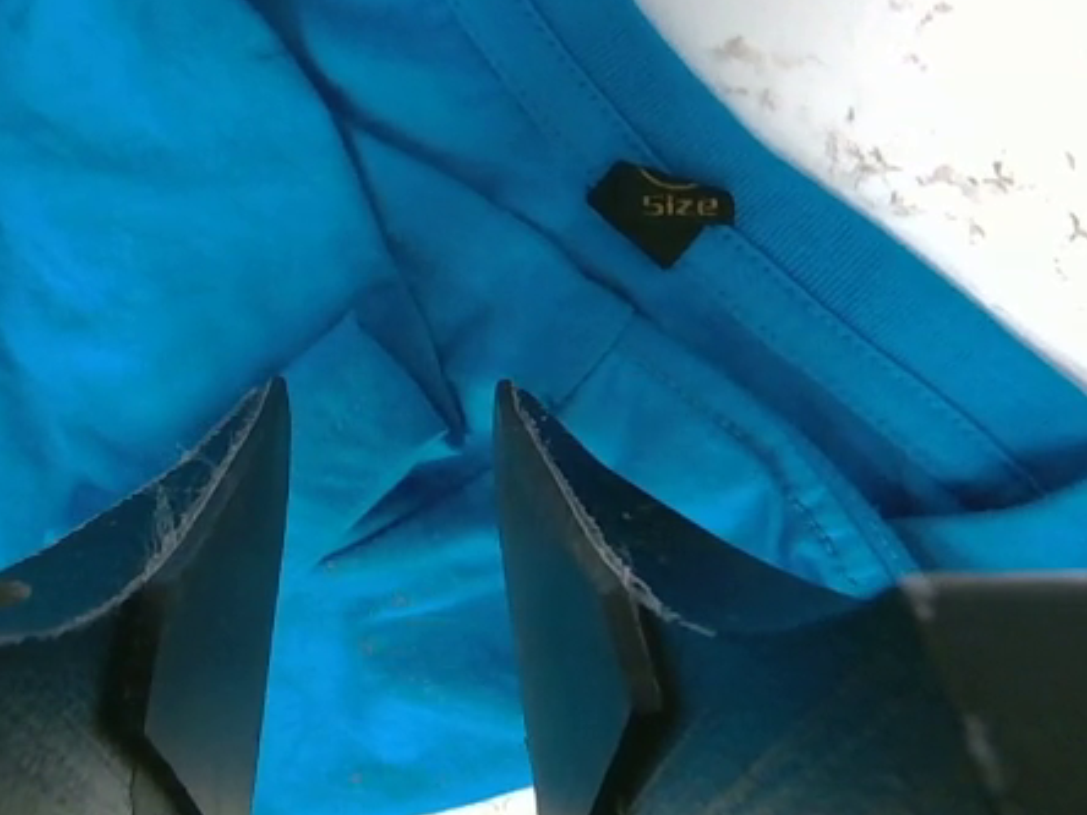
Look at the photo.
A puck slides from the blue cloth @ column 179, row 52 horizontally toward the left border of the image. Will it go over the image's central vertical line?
No.
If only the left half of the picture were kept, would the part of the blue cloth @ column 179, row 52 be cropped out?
No.
